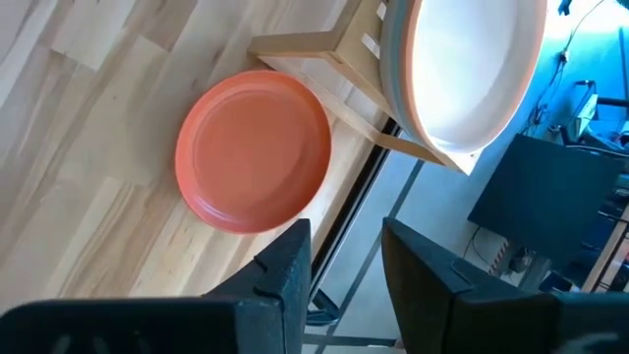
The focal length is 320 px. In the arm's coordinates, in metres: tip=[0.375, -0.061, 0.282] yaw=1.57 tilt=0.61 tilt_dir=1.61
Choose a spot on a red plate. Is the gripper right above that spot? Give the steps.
Red plate: at (254, 149)
Where the gripper would land: (171, 119)
Gap right in the picture: about 0.087 m
Gap up in the picture: about -0.043 m
Picture right, in the arm's axes = (cos(yaw), sin(yaw)) = (cos(1.57), sin(1.57)) = (0.001, 1.000)
Picture up, in the arm's axes = (-sin(yaw), cos(yaw)) = (-1.000, 0.001)
Move = gap right * picture right + gap up * picture up = 0.087 * (0.001, 1.000) + (-0.043) * (-1.000, 0.001) = (0.043, 0.087) m
Target = tip + move = (0.375, -0.061) + (0.043, 0.087) = (0.418, 0.026) m
Length of the move = sqrt(0.043^2 + 0.087^2) = 0.097 m
Lined up (within 0.02 m)? 0.097 >= 0.02, so no
